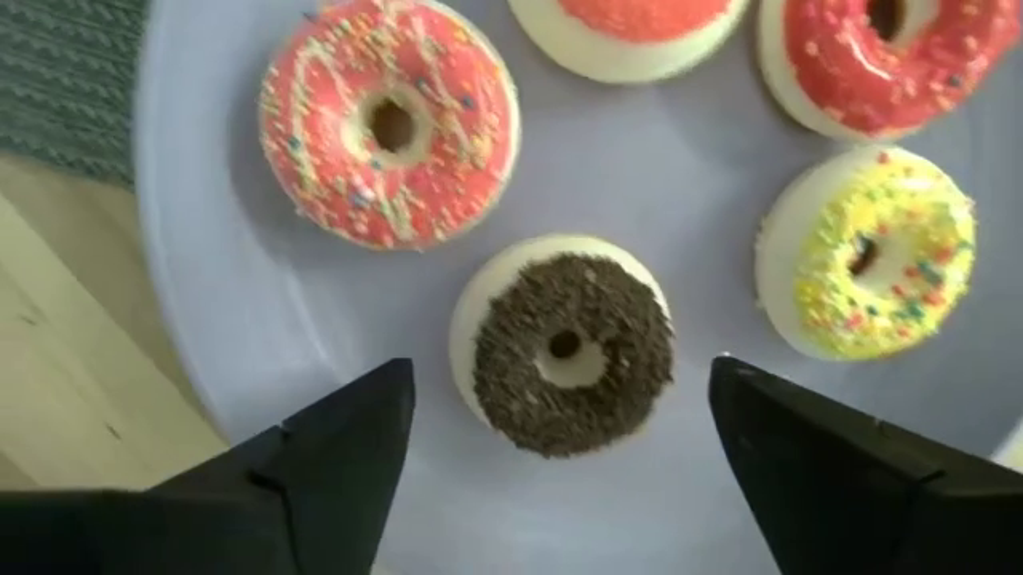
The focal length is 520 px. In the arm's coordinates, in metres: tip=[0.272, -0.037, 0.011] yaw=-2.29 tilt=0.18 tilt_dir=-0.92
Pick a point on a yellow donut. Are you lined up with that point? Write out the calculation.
Yellow donut: pixel (865, 248)
Spot straight below the gripper: (565, 375)
Gap right in the image ≈ 0.070 m
Gap up in the image ≈ 0.025 m
Image right, in the arm's axes = (cos(yaw), sin(yaw)) = (cos(-2.29), sin(-2.29)) = (-0.659, -0.752)
Image up, in the arm's axes = (-sin(yaw), cos(yaw)) = (0.752, -0.659)
Move = gap right · image right + gap up · image up = 0.070 · (-0.659, -0.752) + 0.025 · (0.752, -0.659) = (-0.027, -0.069) m
Target = tip + move = (0.272, -0.037) + (-0.027, -0.069) = (0.245, -0.106) m
Length of the move = √((-0.027)² + (-0.069)²) = 0.074 m
Lined up (within 0.02 m)? 0.074 ≥ 0.02, so no
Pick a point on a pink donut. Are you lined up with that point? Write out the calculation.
Pink donut: pixel (389, 104)
Spot straight below the gripper: (565, 375)
Gap right in the image ≈ -0.037 m
Gap up in the image ≈ 0.056 m
Image right, in the arm's axes = (cos(yaw), sin(yaw)) = (cos(-2.29), sin(-2.29)) = (-0.659, -0.752)
Image up, in the arm's axes = (-sin(yaw), cos(yaw)) = (0.752, -0.659)
Move = gap right · image right + gap up · image up = -0.037 · (-0.659, -0.752) + 0.056 · (0.752, -0.659) = (0.066, -0.009) m
Target = tip + move = (0.272, -0.037) + (0.066, -0.009) = (0.338, -0.046) m
Length of the move = √(0.066² + (-0.009)²) = 0.067 m
Lined up (within 0.02 m)? 0.067 ≥ 0.02, so no
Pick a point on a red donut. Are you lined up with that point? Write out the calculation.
Red donut: pixel (860, 85)
Spot straight below the gripper: (565, 375)
Gap right in the image ≈ 0.056 m
Gap up in the image ≈ 0.059 m
Image right, in the arm's axes = (cos(yaw), sin(yaw)) = (cos(-2.29), sin(-2.29)) = (-0.659, -0.752)
Image up, in the arm's axes = (-sin(yaw), cos(yaw)) = (0.752, -0.659)
Move = gap right · image right + gap up · image up = 0.056 · (-0.659, -0.752) + 0.059 · (0.752, -0.659) = (0.007, -0.081) m
Target = tip + move = (0.272, -0.037) + (0.007, -0.081) = (0.279, -0.118) m
Length of the move = √(0.007² + (-0.081)²) = 0.081 m
Lined up (within 0.02 m)? 0.081 ≥ 0.02, so no
